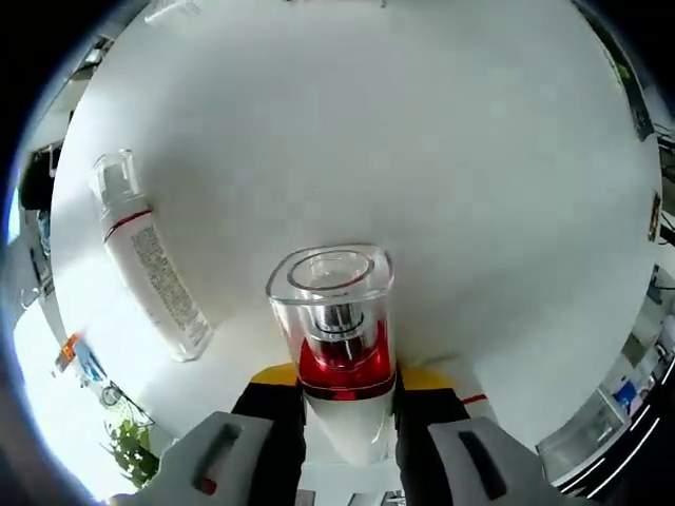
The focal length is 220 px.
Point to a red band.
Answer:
[129,219]

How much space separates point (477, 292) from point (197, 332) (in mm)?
145

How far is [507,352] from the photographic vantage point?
119mm

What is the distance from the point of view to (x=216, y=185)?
78mm

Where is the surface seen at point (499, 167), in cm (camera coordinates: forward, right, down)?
(7.1, 6.1, -4.0)

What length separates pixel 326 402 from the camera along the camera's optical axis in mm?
75

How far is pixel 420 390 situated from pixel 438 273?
5.1 cm

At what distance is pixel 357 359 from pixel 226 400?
0.578ft

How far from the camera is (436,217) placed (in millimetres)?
83

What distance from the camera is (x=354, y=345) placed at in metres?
0.073

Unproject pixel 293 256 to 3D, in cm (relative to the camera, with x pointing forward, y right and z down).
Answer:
(9.1, -2.4, -0.3)

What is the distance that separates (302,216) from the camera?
0.084 m

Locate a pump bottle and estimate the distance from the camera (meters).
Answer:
(336,348), 0.072 meters

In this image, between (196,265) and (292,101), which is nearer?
(292,101)

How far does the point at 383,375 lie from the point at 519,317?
95mm

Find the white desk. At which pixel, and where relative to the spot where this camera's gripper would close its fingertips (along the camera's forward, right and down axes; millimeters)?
(422, 137), offset (-58, 15, -102)

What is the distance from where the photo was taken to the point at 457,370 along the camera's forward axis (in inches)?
4.75

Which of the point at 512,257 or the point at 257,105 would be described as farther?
the point at 512,257

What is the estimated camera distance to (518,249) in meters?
0.086
